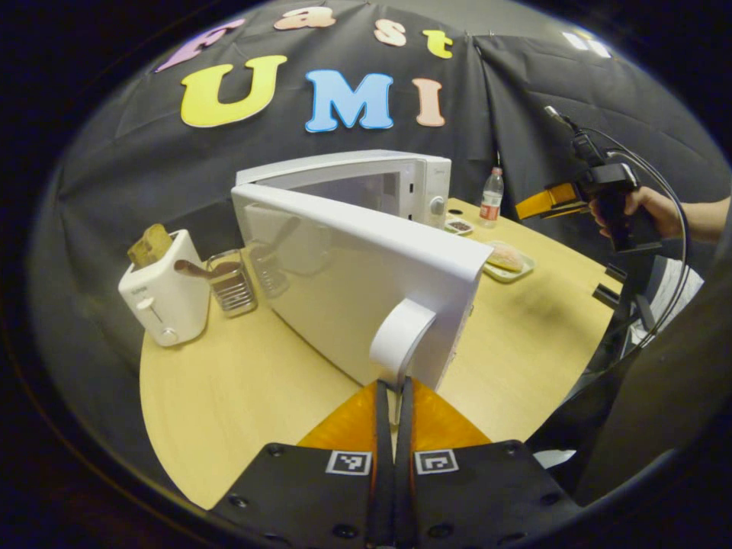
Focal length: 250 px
Tell me the distance from the camera to point 552,390.
255 millimetres
What's the depth of point 463,439 in this frame?
71 millimetres
Is the gap between the camera and point 233,323 smaller than 940 millimetres?
Yes
Which one is farther, camera-wise: point 235,258 or point 505,337?
Point 235,258
